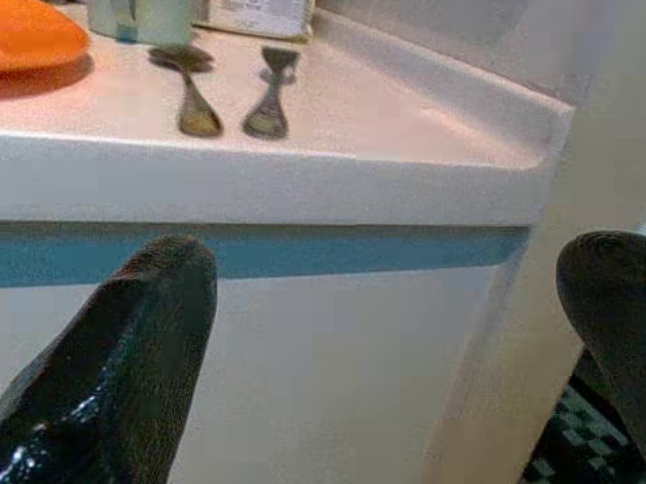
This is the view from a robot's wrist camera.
<question>Which sits in front relative to the camera, the point at (641, 244) or the point at (277, 86)?</question>
<answer>the point at (641, 244)</answer>
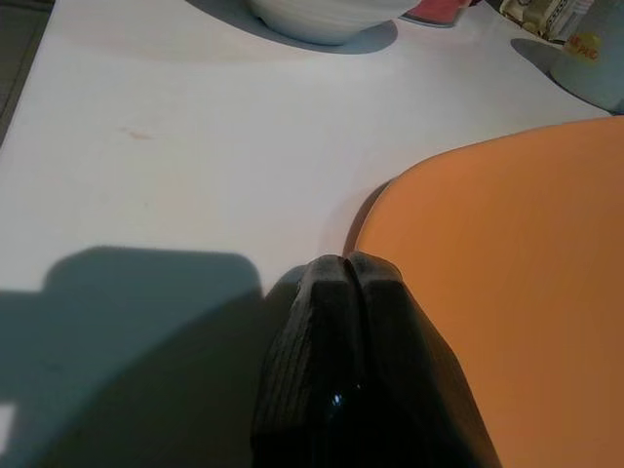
<question>Which sits in front relative to the camera, the point at (516, 54) or the point at (246, 234)?</question>
<answer>the point at (246, 234)</answer>
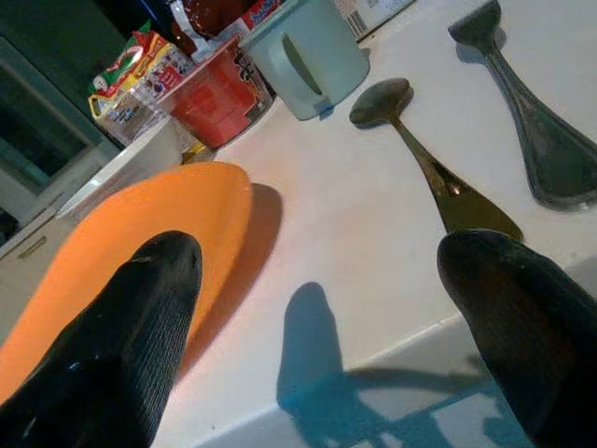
<question>Which sits in front relative to the camera, the point at (306, 185) or the point at (407, 344)?</question>
<answer>the point at (407, 344)</answer>
